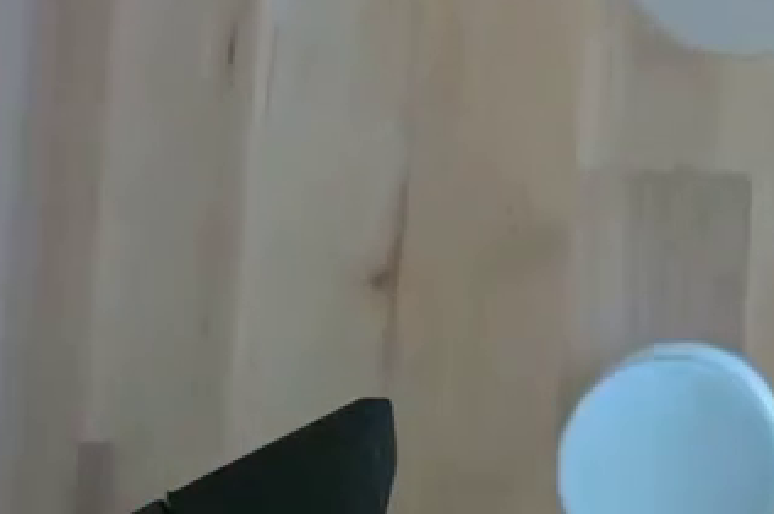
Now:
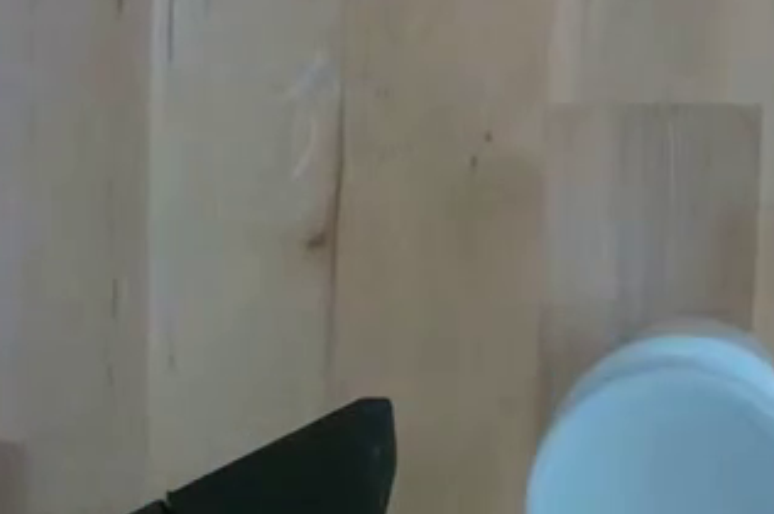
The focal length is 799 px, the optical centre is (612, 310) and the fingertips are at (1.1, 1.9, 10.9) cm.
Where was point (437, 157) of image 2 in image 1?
[482, 210]
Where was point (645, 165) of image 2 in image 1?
[654, 220]
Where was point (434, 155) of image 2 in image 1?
[481, 208]
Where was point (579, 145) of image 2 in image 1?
[600, 202]
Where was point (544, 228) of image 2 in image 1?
[570, 270]
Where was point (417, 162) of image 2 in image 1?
[466, 215]
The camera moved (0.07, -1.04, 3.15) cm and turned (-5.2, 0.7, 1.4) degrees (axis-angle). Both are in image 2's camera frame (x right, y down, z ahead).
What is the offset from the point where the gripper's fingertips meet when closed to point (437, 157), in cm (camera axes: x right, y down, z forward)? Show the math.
Same point in image 1: (482, 210)
Lens distortion: small
With the camera's turn undone = (482, 210) rotated by (5.2, -0.7, -1.4) degrees = (467, 138)
Parallax in x = 467 − 437 = 30 px
Pixels from centre = 467 − 612 = -145 px
Depth = (focal length × move right − pixels from centre × move ahead) ÷ parallax = (799 × 0.07 − (-145) × 3.15) ÷ 30 = (55.93 − (-456.75)) ÷ 30 = 512.68 ÷ 30 = 17.1 cm
Right of the camera = (x − centre x) × depth ÷ focal length = (437 − 612) × 17.1 ÷ 799 = -3.7 cm
Down from the camera = (y − centre y) × depth ÷ focal length = (157 − 310) × 17.1 ÷ 799 = -3.3 cm
Offset = (right, down, depth) − fingertips = (-3.7, -3.3, 17.1) − (1.1, 1.9, 10.9) = (-4.8, -5.2, 6.2) cm
Is that point where the fingertips would close? no
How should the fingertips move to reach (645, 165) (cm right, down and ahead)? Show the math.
Same point in image 1: (654, 220)
Lens distortion: small
With the camera's turn undone = (654, 220) rotated by (5.2, -0.7, -1.4) degrees = (642, 145)
Parallax in y = 145 − 165 = -20 px
Pixels from centre = 145 − 310 = -165 px
Depth = (focal length × move down − pixels from centre × move ahead) ÷ parallax = (799 × (-1.04) − (-165) × 3.15) ÷ (-20) = (-830.96 − (-519.75)) ÷ (-20) = -311.21 ÷ (-20) = 15.6 cm
Right of the camera = (x − centre x) × depth ÷ focal length = (645 − 612) × 15.6 ÷ 799 = 0.6 cm
Down from the camera = (y − centre y) × depth ÷ focal length = (165 − 310) × 15.6 ÷ 799 = -2.8 cm
Offset = (right, down, depth) − fingertips = (0.6, -2.8, 15.6) − (1.1, 1.9, 10.9) = (-0.5, -4.7, 4.7) cm
Is that point where the fingertips would close? no
